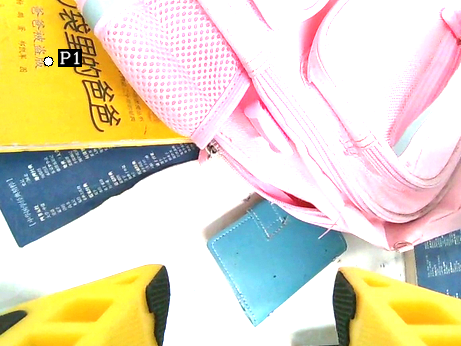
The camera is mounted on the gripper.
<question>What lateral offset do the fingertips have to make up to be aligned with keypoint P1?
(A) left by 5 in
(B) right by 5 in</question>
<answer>A</answer>
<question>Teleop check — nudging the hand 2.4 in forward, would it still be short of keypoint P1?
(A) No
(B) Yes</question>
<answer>B</answer>
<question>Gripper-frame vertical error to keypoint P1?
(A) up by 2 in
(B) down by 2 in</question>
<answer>A</answer>
